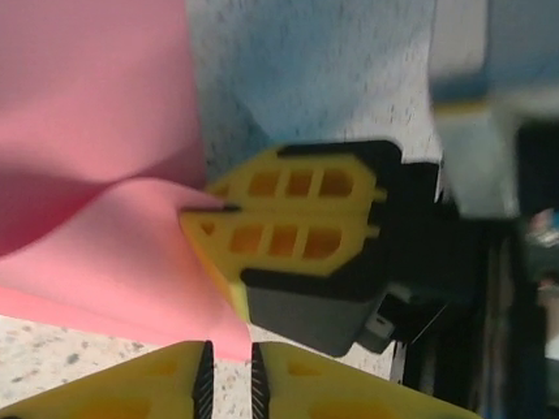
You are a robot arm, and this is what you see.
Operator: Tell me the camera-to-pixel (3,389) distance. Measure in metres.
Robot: 0.141 metres
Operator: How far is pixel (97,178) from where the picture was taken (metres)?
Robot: 0.144 metres
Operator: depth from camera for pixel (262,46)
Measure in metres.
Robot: 0.177 metres
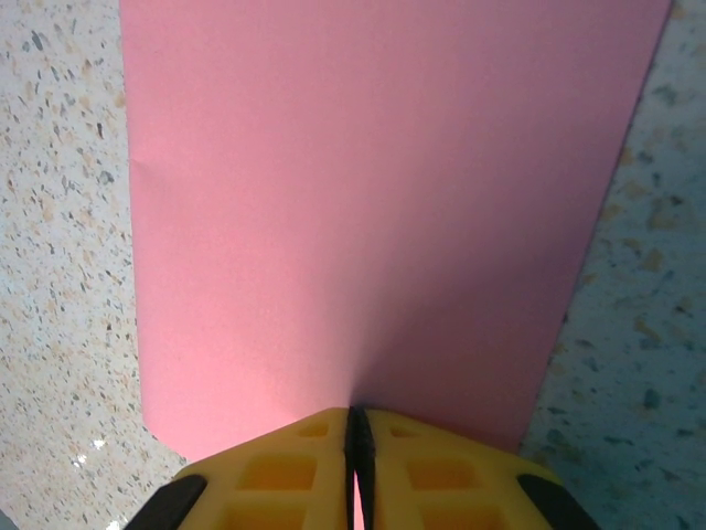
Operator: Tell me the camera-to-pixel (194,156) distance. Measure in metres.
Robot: 0.093 metres
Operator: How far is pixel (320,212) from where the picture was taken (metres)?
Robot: 0.081 metres
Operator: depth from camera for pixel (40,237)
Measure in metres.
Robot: 0.139 metres
